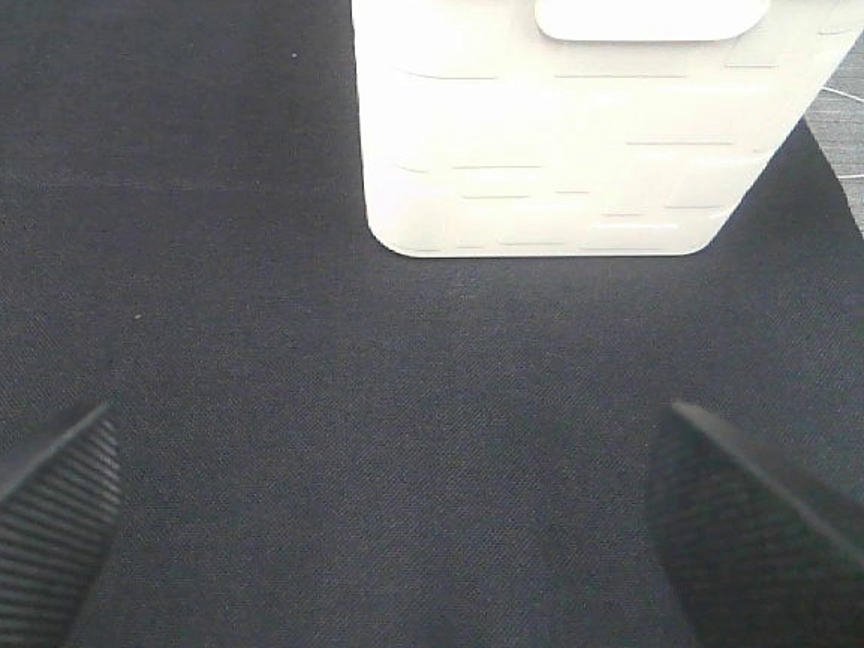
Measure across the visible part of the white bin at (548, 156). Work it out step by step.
Real span ≈ 21.4 cm
Edges: (358, 93), (816, 93)
Span in pixels = 816 − 358 = 458 px
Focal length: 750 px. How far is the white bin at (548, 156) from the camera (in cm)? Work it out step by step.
Depth = focal length × real span / span in pixels = 750 × 21.4 / 458 = 35.0 cm
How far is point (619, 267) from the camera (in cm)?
45.6
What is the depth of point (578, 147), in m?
0.376
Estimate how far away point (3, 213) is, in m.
0.459
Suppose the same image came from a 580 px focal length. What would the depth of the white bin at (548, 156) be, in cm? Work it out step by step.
Depth = focal length × real span / span in pixels = 580 × 21.4 / 458 = 27.1 cm
